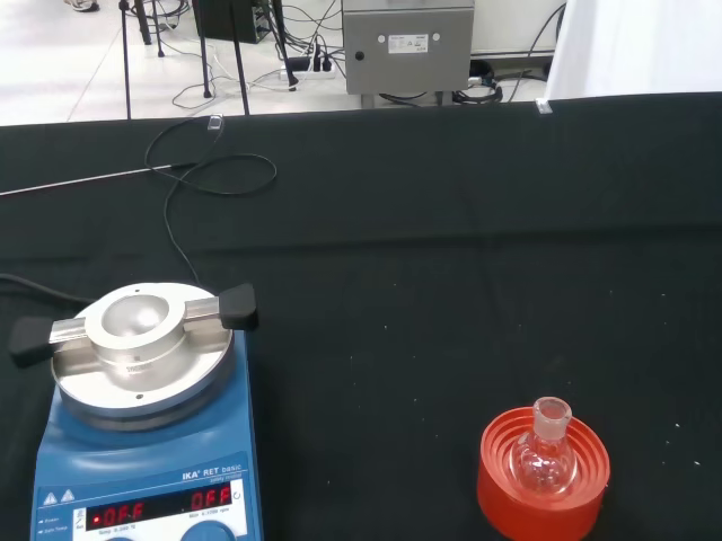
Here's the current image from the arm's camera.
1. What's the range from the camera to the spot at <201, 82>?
It's roughly 2925 mm from the lens.
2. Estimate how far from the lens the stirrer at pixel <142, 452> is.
Roughly 513 mm.
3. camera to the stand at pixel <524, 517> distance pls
498 mm or so.
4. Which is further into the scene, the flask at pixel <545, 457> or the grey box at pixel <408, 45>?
The grey box is further away.
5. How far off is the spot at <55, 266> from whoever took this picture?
782 mm.
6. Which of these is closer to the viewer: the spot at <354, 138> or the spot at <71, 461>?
the spot at <71, 461>
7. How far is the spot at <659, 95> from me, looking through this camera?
1060 mm from the camera.
